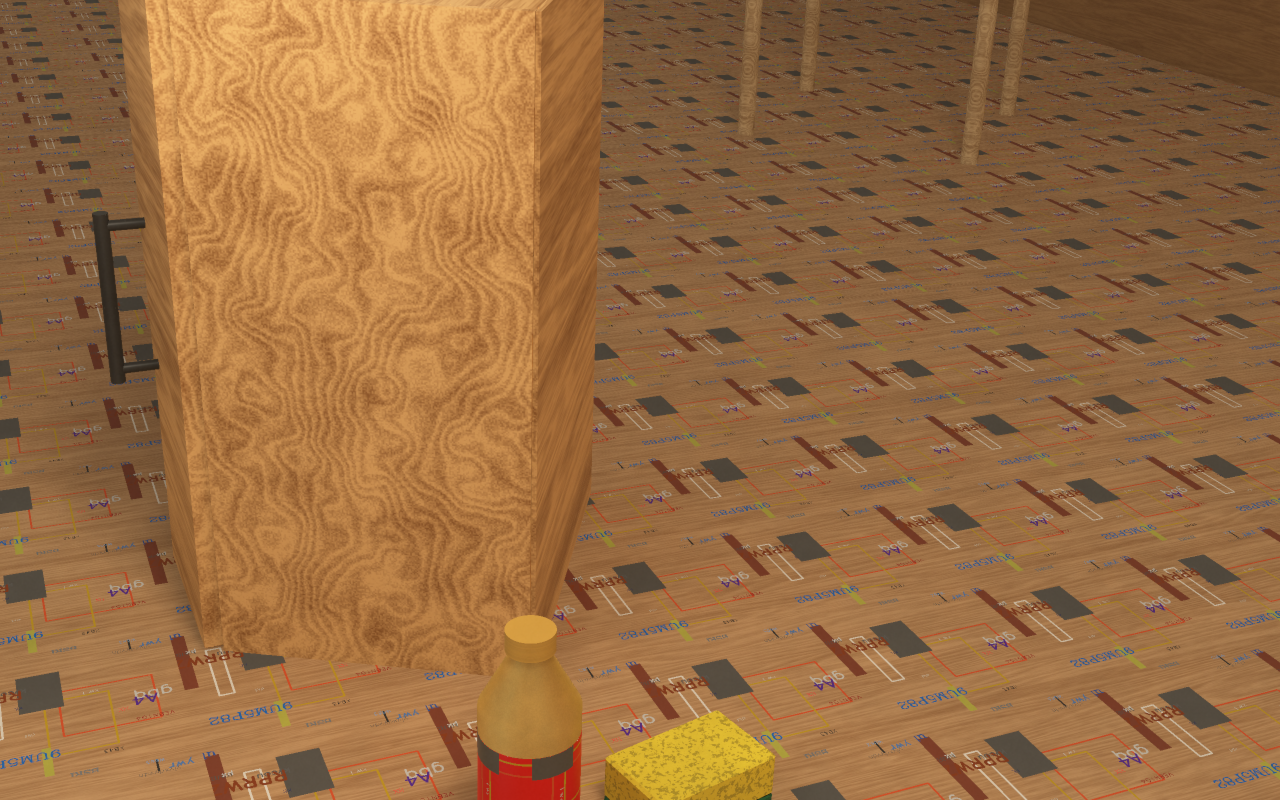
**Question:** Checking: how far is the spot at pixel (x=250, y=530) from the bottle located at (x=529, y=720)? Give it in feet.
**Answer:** 1.1

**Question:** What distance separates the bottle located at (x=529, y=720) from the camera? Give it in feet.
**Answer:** 2.9

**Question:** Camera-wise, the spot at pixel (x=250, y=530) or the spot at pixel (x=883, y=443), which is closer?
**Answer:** spot at pixel (x=250, y=530)

